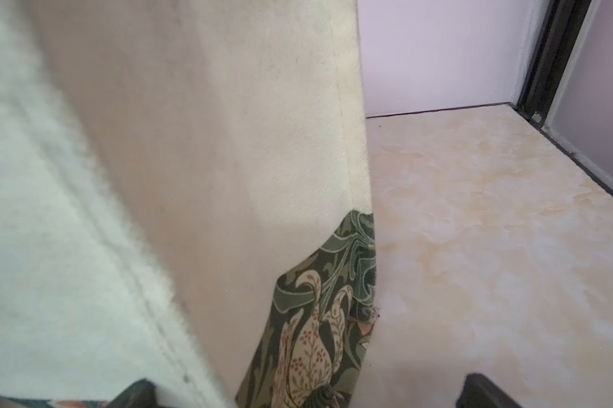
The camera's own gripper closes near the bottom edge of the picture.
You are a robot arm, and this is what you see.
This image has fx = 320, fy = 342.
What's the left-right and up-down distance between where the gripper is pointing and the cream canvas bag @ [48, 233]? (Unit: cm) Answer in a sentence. Move the gripper 5.0 centimeters to the left and 5.8 centimeters up.
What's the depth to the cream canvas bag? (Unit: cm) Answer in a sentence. I'd say 6.1 centimeters.
